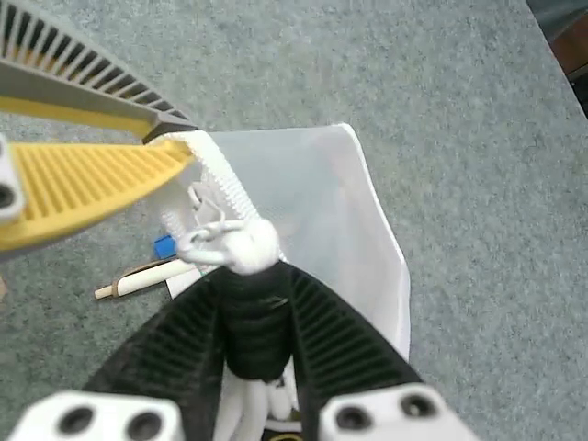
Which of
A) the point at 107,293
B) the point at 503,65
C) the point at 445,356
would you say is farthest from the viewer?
the point at 503,65

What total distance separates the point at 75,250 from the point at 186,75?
14.4cm

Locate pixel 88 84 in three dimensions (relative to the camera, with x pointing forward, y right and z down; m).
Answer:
(0.124, -0.059, -0.039)

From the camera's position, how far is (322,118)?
32.9 cm

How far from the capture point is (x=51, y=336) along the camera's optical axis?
0.255 meters

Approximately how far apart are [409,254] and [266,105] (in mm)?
159

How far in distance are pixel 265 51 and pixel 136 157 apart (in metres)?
0.228

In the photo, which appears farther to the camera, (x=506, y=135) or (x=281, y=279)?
(x=506, y=135)

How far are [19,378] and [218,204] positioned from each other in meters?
0.200

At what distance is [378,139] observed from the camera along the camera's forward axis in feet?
1.113

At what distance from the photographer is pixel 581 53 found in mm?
964

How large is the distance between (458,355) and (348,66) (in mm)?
244

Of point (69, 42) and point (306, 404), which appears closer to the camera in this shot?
point (306, 404)

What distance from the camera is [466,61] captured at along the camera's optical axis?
37.8cm

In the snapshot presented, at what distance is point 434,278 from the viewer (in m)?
0.329

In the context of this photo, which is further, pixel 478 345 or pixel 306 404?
pixel 478 345

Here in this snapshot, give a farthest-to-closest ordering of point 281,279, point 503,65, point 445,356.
point 503,65
point 445,356
point 281,279

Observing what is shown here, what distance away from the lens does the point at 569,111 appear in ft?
1.314

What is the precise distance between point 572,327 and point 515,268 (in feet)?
0.238

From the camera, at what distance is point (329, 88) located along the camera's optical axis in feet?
1.099

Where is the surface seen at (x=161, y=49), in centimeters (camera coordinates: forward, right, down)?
(30.4, -9.2, -12.2)

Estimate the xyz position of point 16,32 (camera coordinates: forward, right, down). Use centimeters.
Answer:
(11.0, -7.2, -4.9)

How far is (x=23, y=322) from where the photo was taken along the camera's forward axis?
0.827 ft
